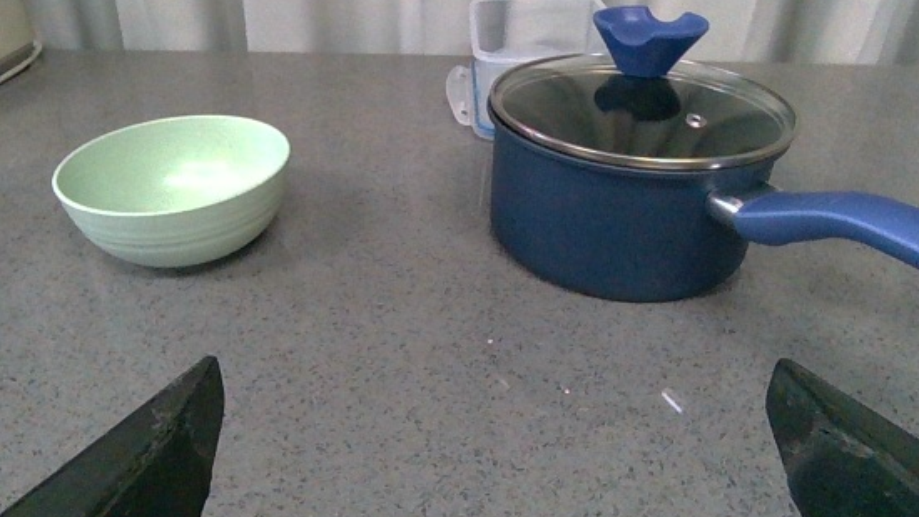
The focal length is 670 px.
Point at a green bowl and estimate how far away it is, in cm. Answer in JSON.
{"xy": [176, 191], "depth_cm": 45.4}
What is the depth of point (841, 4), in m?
0.74
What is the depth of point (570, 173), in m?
0.34
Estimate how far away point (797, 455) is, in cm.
9.2
